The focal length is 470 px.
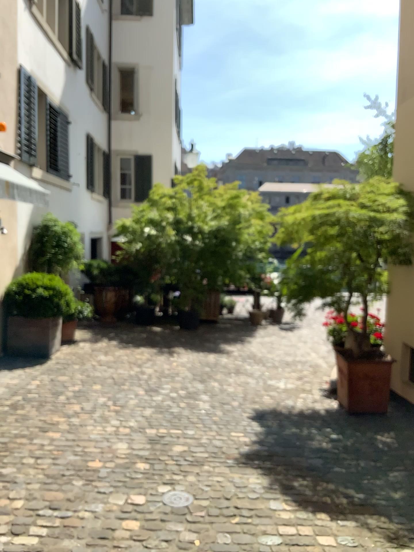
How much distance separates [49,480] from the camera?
116 inches

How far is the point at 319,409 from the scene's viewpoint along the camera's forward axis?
476 cm

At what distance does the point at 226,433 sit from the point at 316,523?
4.72ft

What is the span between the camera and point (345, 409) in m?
4.76

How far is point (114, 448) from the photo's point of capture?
3.50 m

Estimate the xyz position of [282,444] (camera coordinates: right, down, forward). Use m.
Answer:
(0.60, 1.37, 3.76)

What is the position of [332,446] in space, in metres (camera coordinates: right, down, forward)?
(1.01, 1.39, 3.77)

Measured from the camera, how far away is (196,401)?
4.94 meters

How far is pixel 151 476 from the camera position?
3051 millimetres

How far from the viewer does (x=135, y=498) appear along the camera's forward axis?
2.76m

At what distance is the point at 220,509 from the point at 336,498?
2.51ft

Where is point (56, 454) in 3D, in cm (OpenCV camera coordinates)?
(-108, 129, 333)

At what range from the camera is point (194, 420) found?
427 cm

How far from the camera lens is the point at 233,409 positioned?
4.67m
